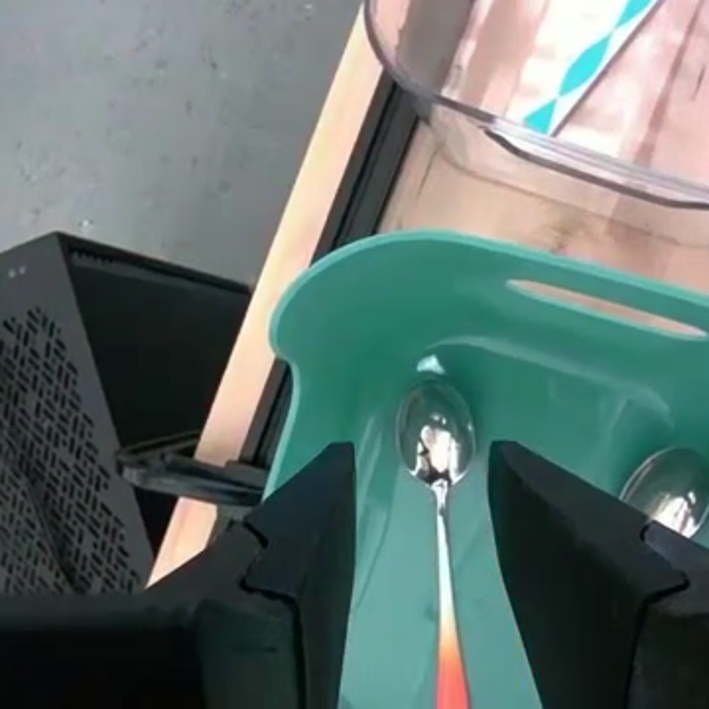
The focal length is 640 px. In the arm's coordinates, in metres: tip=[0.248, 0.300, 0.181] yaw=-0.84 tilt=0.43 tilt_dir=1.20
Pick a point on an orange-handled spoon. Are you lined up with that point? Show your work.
Orange-handled spoon: pixel (438, 463)
Going straight down, the gripper lands at: (471, 419)
Offset right in the picture ≈ -0.015 m
Offset up in the picture ≈ -0.019 m
Picture right, in the arm's axes = (cos(yaw), sin(yaw)) = (cos(-0.84), sin(-0.84)) = (0.667, -0.745)
Picture up, in the arm's axes = (-sin(yaw), cos(yaw)) = (0.745, 0.667)
Move = offset right * picture right + offset up * picture up = -0.015 * (0.667, -0.745) + (-0.019) * (0.745, 0.667) = (-0.024, -0.001) m
New position = tip + move = (0.248, 0.300) + (-0.024, -0.001) = (0.224, 0.299) m
Distance to move = sqrt((-0.024)^2 + (-0.001)^2) = 0.024 m
Lined up (within 0.02 m)? 0.024 >= 0.02, so no
